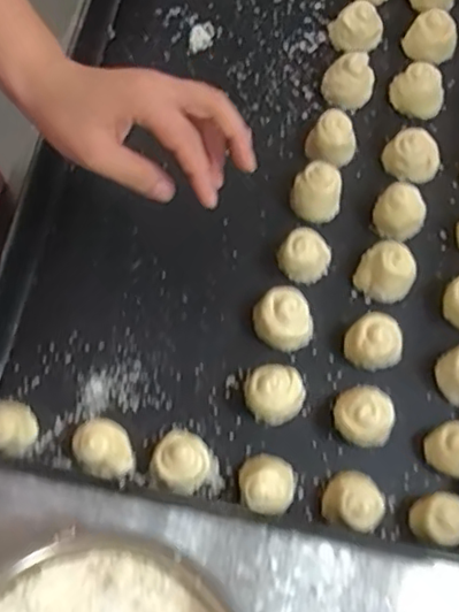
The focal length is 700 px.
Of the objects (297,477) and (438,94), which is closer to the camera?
(297,477)

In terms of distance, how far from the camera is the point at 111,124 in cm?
42.4

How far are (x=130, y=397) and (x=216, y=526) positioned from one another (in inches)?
4.70

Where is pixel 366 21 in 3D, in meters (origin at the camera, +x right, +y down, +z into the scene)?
(0.122, -0.253, 0.644)

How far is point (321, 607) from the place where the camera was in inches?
19.36

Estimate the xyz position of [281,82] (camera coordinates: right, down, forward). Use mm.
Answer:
(47, -204, 654)

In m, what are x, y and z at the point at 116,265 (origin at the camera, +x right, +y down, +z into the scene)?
(-0.096, -0.034, 0.593)

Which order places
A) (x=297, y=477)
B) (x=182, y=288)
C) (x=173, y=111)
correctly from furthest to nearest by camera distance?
1. (x=182, y=288)
2. (x=297, y=477)
3. (x=173, y=111)

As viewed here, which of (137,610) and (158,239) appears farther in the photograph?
(158,239)

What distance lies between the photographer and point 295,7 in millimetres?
684

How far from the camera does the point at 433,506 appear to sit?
0.48 meters

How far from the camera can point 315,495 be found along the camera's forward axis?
0.52m

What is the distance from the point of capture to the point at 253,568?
502 millimetres

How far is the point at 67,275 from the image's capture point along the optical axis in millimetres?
586

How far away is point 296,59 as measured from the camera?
2.182 ft

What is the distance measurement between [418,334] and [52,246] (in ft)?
1.02

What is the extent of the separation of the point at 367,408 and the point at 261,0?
1.367ft

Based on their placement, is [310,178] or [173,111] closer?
[173,111]

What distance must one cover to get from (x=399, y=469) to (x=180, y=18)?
460 mm

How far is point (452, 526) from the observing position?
0.48 m

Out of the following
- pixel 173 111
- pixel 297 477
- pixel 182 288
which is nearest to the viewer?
pixel 173 111

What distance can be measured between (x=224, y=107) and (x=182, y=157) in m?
0.04

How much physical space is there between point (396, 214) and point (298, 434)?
19.4cm
